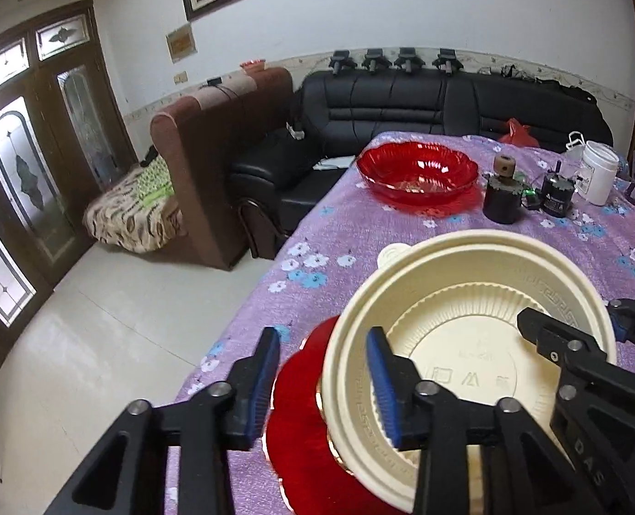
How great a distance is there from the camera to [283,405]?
0.571ft

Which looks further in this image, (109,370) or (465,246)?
(109,370)

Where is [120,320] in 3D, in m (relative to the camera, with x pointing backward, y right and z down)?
(-1.349, -1.169, 0.366)

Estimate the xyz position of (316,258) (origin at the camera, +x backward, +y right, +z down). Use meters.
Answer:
(-0.327, -0.002, 0.001)

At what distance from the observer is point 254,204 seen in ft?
4.252

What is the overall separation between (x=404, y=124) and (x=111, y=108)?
2.822 m

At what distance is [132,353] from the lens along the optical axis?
1170 millimetres

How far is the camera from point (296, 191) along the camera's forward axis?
121.4 cm

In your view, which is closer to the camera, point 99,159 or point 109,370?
point 109,370

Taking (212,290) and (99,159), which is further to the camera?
(99,159)

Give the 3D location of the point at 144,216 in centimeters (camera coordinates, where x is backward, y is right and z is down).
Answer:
(-141.4, -100.8, -24.3)

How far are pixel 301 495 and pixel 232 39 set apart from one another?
87.17 inches

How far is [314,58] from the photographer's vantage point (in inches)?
56.21

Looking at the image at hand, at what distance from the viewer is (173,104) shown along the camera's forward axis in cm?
93.8

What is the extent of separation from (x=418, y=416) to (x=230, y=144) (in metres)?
1.366

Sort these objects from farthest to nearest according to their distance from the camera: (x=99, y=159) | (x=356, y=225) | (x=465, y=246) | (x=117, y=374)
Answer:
(x=99, y=159), (x=117, y=374), (x=356, y=225), (x=465, y=246)

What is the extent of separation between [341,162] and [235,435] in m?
1.407

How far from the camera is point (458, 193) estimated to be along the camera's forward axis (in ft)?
1.201

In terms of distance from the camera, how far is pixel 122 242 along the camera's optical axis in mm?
1670

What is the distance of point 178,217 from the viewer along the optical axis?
4.365ft

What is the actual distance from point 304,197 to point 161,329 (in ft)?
3.214

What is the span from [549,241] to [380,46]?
1512 mm

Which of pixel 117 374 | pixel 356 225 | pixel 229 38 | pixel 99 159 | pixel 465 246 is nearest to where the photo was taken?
pixel 465 246
